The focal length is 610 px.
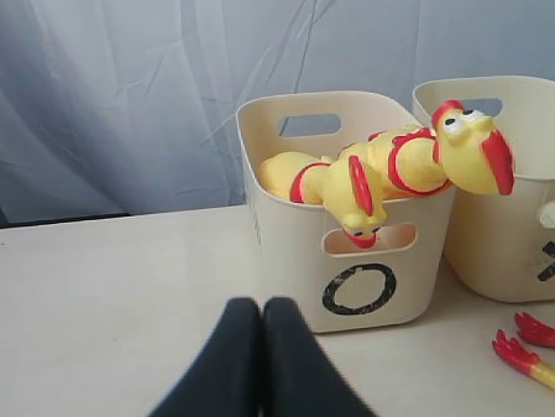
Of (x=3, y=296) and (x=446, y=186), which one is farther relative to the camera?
(x=3, y=296)

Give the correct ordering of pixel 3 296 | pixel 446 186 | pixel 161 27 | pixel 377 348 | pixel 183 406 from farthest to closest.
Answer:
pixel 161 27 > pixel 3 296 > pixel 377 348 > pixel 446 186 > pixel 183 406

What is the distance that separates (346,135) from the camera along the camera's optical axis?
2.341ft

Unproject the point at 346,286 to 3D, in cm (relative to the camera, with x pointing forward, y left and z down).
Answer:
(52.8, -5.9, 6.7)

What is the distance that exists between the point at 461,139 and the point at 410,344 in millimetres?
277

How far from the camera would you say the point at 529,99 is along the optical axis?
29.68 inches

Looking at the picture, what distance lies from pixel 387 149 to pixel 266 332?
39.0cm

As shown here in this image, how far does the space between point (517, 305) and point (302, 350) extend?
558 mm

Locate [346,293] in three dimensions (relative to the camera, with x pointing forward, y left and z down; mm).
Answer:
(533, -60, 73)

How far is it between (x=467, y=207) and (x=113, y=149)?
53.5cm

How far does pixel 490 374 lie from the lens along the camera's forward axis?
52.6 cm

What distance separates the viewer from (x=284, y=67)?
823mm

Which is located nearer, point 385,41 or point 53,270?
point 53,270

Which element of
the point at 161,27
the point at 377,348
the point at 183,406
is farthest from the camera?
the point at 161,27

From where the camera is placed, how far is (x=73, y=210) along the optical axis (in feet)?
3.393

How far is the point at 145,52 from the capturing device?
797mm

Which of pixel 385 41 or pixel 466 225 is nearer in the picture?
pixel 466 225

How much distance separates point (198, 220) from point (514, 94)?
0.418 meters

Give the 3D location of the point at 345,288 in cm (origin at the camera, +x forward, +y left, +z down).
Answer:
(53.0, -5.8, 6.9)

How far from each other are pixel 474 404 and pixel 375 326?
104 millimetres

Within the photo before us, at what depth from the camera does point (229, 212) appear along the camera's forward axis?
29.38 inches

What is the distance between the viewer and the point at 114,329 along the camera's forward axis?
0.568 metres

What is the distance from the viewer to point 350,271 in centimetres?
51.8
